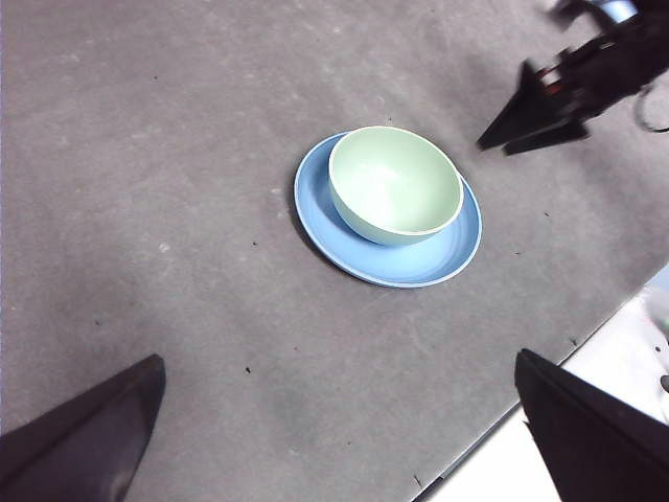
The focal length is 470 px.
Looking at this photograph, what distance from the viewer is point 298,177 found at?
471 mm

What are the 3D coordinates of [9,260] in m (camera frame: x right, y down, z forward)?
(-0.271, 0.008, 0.389)

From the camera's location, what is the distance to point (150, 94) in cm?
52.1

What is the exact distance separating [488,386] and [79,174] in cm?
42.5

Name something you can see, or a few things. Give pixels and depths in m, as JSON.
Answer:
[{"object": "plate", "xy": [438, 257], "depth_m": 0.483}, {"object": "bowl", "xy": [395, 184], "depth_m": 0.524}]

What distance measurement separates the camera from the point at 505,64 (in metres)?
0.720

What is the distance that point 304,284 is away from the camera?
0.439m

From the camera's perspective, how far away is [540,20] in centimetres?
82.0

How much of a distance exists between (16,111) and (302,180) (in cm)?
28.9

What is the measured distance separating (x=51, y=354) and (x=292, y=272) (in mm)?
199

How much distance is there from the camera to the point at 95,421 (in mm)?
93

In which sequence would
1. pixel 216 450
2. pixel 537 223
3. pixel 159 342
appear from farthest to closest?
pixel 537 223 → pixel 159 342 → pixel 216 450

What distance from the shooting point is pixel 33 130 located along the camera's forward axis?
0.461m

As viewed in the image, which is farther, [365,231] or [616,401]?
[365,231]

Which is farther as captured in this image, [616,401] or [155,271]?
[155,271]

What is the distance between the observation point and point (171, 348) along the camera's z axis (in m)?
0.381

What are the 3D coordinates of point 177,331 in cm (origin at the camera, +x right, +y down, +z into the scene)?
(-13.5, 6.5, 38.9)

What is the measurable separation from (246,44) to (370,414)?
47.3 cm
